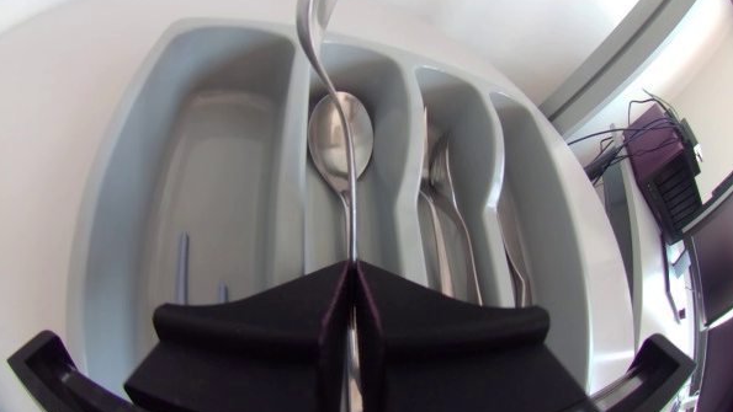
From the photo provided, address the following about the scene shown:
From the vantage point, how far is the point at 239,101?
0.166 meters

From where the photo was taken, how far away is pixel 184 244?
123 millimetres

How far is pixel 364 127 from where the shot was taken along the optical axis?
0.171m

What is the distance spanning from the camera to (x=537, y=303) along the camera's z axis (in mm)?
179

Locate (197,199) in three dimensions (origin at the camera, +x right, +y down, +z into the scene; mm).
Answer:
(-93, -3, 136)

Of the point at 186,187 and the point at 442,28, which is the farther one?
the point at 442,28

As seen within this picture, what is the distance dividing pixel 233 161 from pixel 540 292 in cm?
23.4

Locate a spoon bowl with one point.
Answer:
(340, 139)

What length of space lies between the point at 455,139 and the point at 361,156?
0.074 m

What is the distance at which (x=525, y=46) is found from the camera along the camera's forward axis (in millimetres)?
479

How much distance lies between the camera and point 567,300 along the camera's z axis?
0.157 meters

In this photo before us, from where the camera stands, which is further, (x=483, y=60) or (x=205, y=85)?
(x=483, y=60)

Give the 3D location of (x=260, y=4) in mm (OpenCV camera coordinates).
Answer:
(-118, -227, 238)

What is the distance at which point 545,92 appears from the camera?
62.1 cm

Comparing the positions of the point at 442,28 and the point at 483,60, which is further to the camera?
the point at 442,28

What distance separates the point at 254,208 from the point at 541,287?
0.209 meters

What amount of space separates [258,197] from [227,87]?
8.1 centimetres

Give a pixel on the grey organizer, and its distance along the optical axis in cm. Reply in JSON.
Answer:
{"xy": [121, 194], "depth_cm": 8.7}

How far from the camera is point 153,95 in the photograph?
0.105 m
